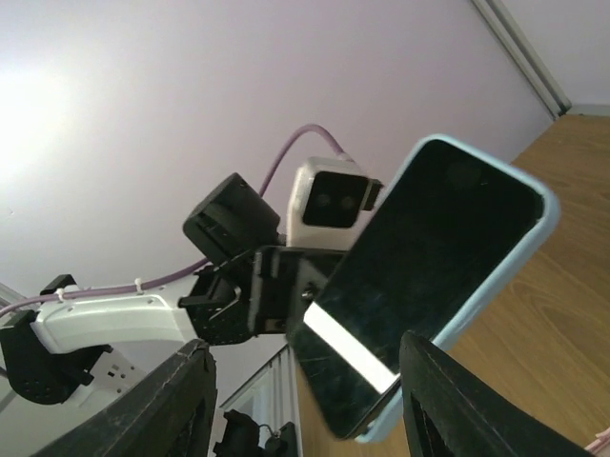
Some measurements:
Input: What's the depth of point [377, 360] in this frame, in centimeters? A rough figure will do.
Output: 17
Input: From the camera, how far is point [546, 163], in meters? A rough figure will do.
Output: 0.61
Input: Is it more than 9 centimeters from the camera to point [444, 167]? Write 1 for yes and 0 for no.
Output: 1
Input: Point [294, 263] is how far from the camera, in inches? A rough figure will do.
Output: 10
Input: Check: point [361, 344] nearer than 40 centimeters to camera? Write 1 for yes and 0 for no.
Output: 1
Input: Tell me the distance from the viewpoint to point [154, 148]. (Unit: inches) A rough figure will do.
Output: 26
